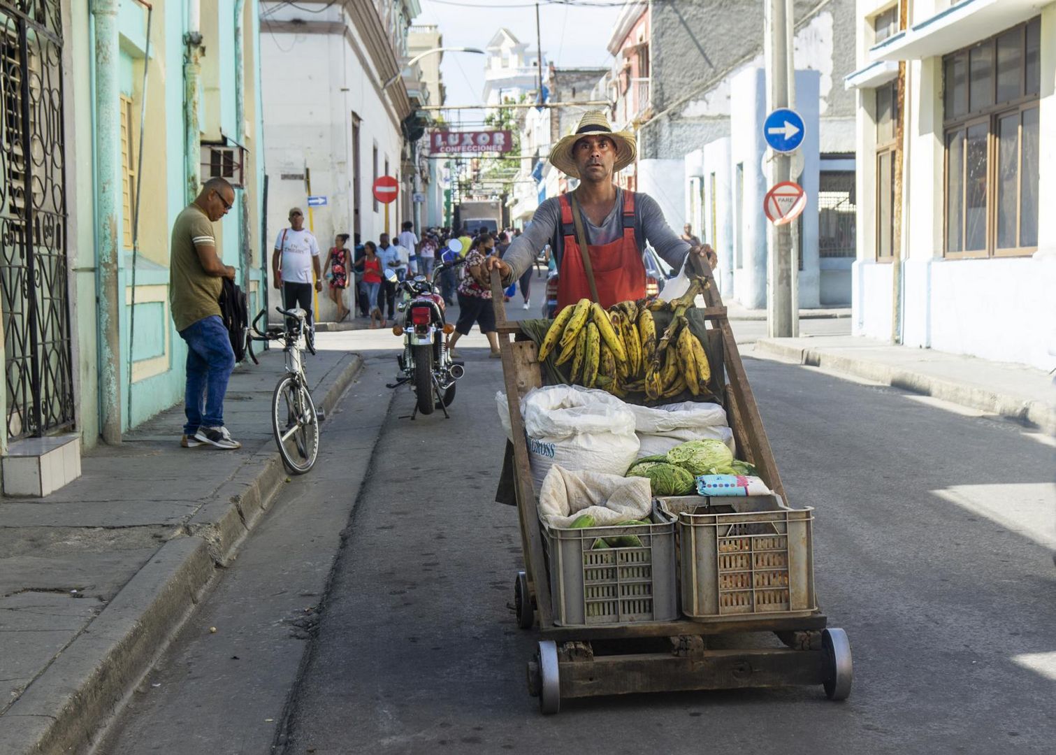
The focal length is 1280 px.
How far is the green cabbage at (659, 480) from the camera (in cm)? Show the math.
Edge pixels: (627, 475), (693, 475)
Actual span ~ 23.8 cm
Span in the image = 693 - 627 = 66 px
Distance from the camera = focal length * actual span / span in the image = 1280 * 23.8 / 66 = 461.6 cm
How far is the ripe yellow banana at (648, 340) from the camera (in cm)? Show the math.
Edge pixels: (643, 308), (651, 361)
Actual span ~ 21.4 cm
Span in the image = sqrt((651 - 643)**2 + (361 - 308)**2) = 54 px
Distance from the camera = focal length * actual span / span in the image = 1280 * 21.4 / 54 = 507.3 cm
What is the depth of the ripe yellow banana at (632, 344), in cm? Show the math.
Edge pixels: (625, 318), (637, 378)
Actual span ~ 24.8 cm
Span in the image = sqrt((637 - 625)**2 + (378 - 318)**2) = 61 px
Distance from the camera = focal length * actual span / span in the image = 1280 * 24.8 / 61 = 520.4 cm
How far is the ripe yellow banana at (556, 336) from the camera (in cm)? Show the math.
Edge pixels: (570, 305), (538, 361)
Actual span ~ 26.3 cm
Span in the image = sqrt((570 - 538)**2 + (361 - 305)**2) = 64 px
Distance from the camera = focal length * actual span / span in the image = 1280 * 26.3 / 64 = 526.0 cm
